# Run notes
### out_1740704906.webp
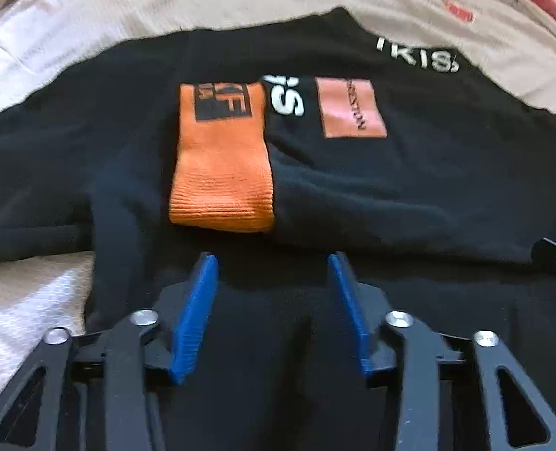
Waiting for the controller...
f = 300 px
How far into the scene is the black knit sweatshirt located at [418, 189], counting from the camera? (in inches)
6.6 inches.
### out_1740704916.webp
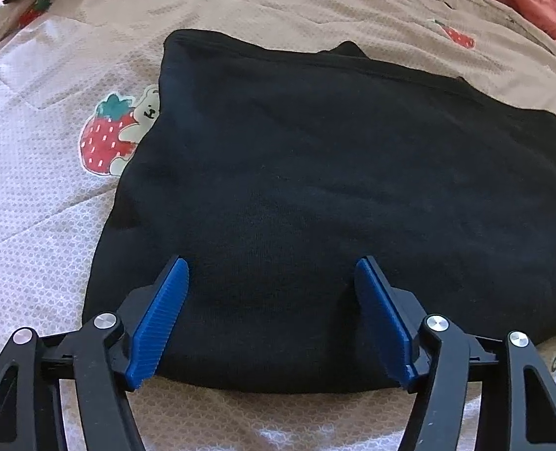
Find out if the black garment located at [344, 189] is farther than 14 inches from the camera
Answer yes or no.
No.
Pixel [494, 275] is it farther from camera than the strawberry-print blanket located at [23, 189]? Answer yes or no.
No.
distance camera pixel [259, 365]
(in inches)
4.3 inches.
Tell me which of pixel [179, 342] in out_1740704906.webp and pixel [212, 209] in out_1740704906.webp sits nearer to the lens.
Pixel [179, 342] in out_1740704906.webp.
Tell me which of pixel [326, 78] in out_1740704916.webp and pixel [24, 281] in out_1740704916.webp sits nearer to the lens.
Pixel [24, 281] in out_1740704916.webp.
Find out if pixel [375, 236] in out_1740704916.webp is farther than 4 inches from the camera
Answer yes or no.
Yes.
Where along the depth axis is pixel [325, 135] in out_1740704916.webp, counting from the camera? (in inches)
6.4 inches.
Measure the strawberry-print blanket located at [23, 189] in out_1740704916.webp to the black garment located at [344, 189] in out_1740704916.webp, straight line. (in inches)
8.2 inches.
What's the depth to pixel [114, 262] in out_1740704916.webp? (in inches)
4.7 inches.
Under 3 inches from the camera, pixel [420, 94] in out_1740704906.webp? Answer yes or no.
No.
